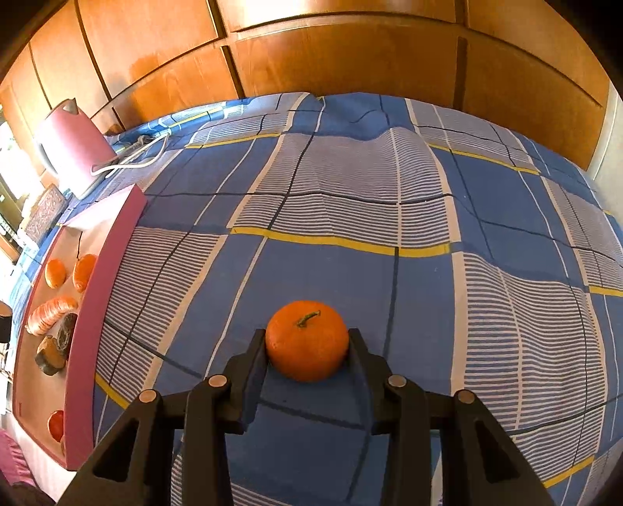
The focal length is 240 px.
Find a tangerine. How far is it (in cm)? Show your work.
Location: (308, 341)
Endpoints: (264, 341), (349, 341)
Span in pixels = 349 − 264 = 85 px
Physical span ≈ 3.9 cm
Distance from the camera = focal length × physical span / span in pixels = 240 × 3.9 / 85 = 11.0 cm
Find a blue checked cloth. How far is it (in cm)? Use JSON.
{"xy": [351, 195], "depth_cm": 18.7}
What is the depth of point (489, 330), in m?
0.104
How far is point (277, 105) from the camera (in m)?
0.299
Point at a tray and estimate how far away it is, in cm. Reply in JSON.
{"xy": [105, 296], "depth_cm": 15.8}
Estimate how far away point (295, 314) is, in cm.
11.0
